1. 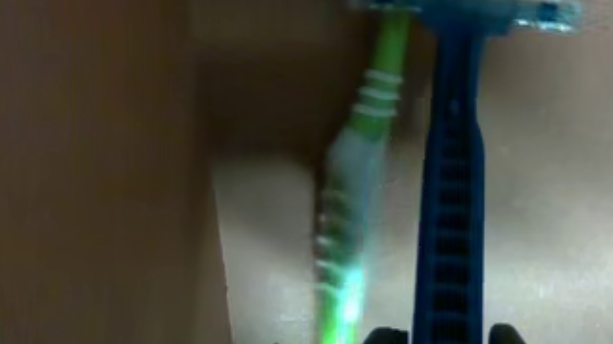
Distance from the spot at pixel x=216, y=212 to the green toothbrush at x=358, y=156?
I get 0.032 m.

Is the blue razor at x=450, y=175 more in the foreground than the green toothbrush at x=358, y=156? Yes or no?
yes

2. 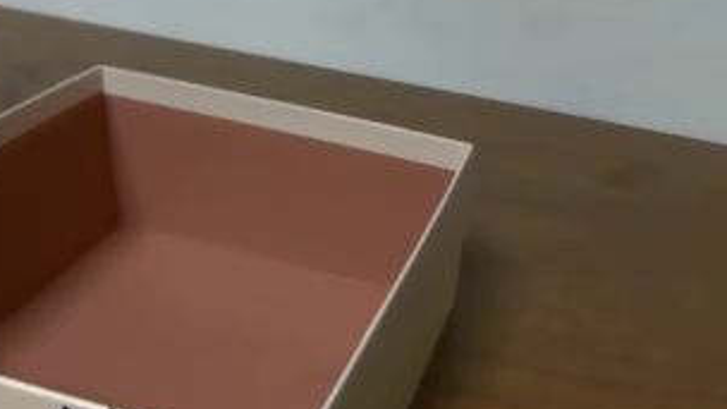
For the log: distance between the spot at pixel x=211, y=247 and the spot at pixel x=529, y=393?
About 0.184 m.

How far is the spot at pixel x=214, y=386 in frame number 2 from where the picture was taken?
Looks like 0.340 m.

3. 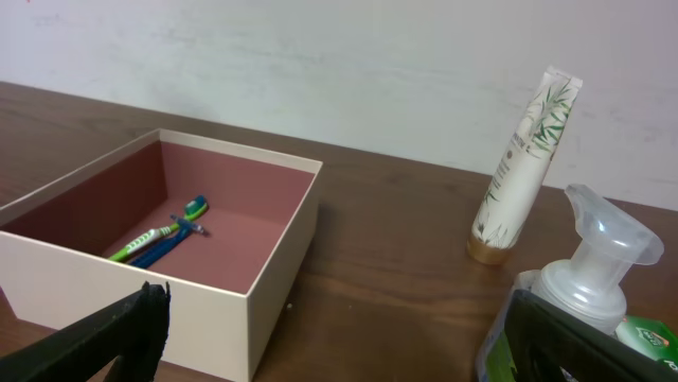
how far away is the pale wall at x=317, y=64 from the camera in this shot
0.554 m, roughly.

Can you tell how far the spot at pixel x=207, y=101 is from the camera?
0.625 m, roughly.

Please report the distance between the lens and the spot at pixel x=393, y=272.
Around 0.355 m.

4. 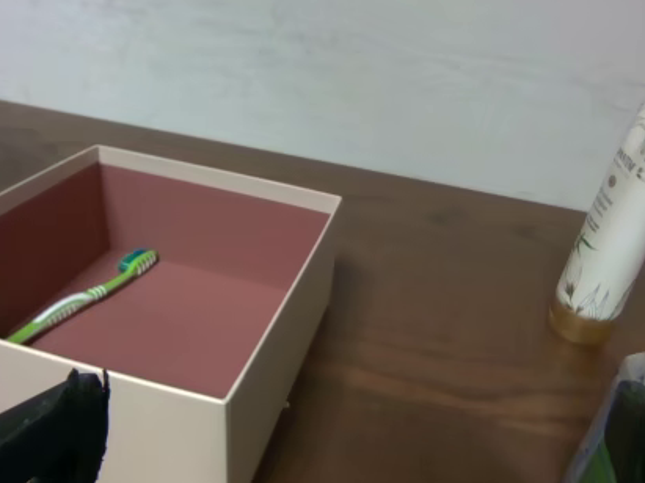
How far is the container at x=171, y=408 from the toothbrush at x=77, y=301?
~0.191 m

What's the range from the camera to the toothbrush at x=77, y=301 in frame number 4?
Close to 0.361 m.

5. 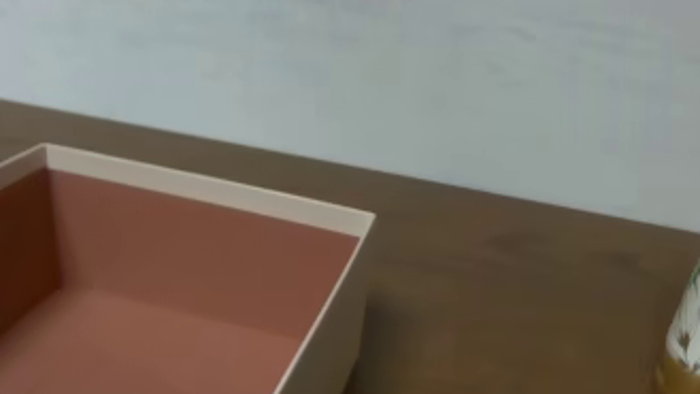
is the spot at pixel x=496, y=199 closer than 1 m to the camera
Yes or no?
yes

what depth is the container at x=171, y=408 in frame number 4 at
Roughly 0.205 m.

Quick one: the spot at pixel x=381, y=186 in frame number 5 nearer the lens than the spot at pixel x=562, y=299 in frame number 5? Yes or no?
no

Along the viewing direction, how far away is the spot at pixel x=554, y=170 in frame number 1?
0.130 m from the camera.

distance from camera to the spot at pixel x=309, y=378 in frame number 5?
Depth: 0.276 m.

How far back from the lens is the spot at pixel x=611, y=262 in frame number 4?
Close to 0.329 m.

